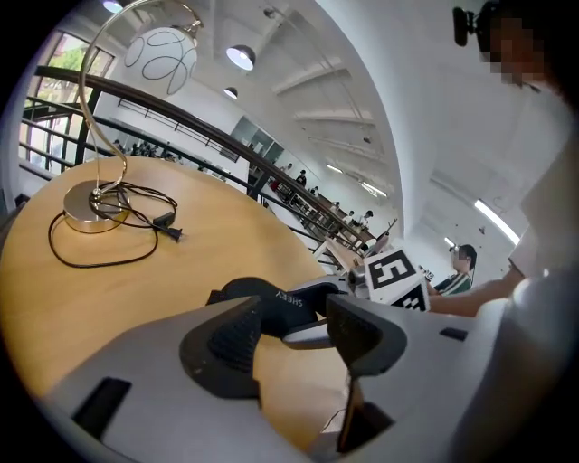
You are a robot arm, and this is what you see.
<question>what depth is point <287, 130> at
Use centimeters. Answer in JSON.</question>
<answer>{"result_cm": 505.0}</answer>
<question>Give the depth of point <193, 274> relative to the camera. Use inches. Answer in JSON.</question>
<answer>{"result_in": 8.8}</answer>
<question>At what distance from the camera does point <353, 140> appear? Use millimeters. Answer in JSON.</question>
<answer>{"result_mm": 3677}</answer>
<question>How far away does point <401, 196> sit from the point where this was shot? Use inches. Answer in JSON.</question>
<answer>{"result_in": 88.2}</answer>
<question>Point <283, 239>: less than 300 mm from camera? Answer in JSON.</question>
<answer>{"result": false}</answer>
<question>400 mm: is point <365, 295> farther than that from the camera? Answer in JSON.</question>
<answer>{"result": false}</answer>
